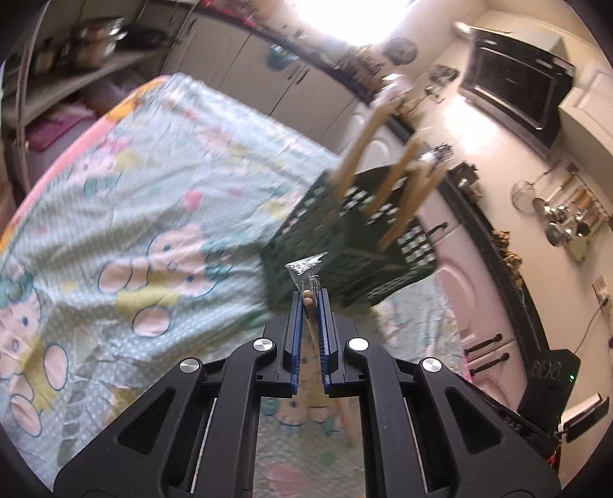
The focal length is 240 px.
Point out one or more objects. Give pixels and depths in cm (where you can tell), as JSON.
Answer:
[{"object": "dark green lattice utensil basket", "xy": [345, 245], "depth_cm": 16.1}, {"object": "pink cabinet", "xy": [471, 307], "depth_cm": 52.3}, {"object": "light cartoon-print cloth", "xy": [146, 215], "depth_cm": 19.0}, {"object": "toaster oven", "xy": [513, 96]}]

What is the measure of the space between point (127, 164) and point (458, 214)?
805 mm

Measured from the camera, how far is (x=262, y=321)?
8.37 inches

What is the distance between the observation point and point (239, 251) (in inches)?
9.40

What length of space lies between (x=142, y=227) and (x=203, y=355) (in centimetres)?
12.8

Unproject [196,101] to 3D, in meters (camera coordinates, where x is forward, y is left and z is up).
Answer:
(0.354, 0.208, 0.270)

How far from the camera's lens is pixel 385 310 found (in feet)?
1.10

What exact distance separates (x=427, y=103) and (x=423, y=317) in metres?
1.91

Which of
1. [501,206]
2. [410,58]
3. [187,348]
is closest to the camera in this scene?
[187,348]

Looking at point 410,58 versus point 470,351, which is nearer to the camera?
point 470,351

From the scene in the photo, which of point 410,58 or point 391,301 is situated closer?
point 391,301

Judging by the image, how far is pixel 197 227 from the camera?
0.739ft

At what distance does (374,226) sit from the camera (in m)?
0.27

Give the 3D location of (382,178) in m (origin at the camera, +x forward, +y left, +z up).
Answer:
(0.213, -0.074, 0.063)

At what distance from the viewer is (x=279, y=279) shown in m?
0.22

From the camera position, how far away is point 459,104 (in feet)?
4.11

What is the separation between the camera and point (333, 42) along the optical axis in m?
1.41

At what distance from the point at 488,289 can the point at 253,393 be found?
0.68 metres
